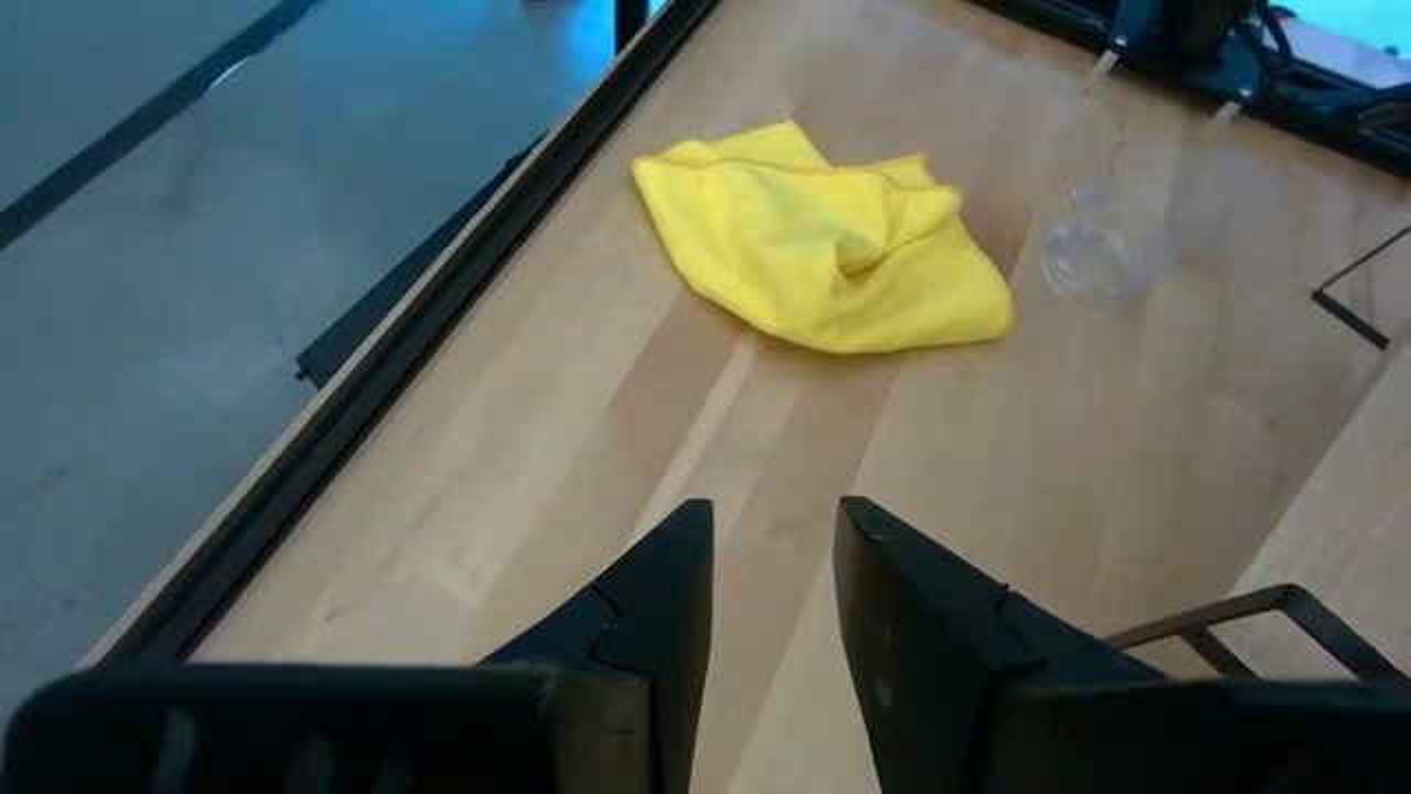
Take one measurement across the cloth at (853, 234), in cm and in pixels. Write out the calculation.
True size ≈ 20.0 cm
Edges: (671, 255), (961, 222)
Size in the image = √((961 − 671)² + (255 − 222)²) = 292 px
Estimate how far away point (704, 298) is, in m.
0.44
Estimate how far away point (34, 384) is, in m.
1.24
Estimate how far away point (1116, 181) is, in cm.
54.4
